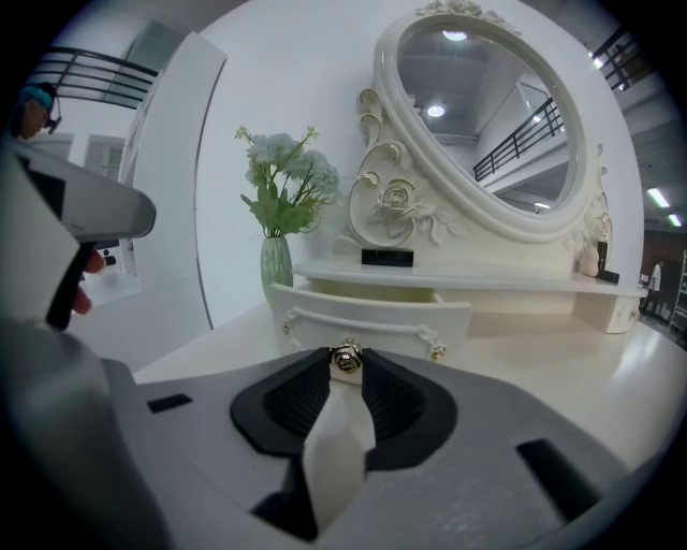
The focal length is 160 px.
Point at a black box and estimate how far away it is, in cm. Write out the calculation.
Position in the image: (386, 257)
Endpoints: (362, 258), (412, 258)
Span in pixels = 412 - 362 = 50 px
Actual span ≈ 6.1 cm
Distance = focal length * actual span / span in pixels = 160 * 6.1 / 50 = 19.5 cm
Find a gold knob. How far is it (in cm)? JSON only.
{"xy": [346, 356], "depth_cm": 10.1}
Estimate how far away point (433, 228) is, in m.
0.247
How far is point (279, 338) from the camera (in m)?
0.139
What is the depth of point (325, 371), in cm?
9.7
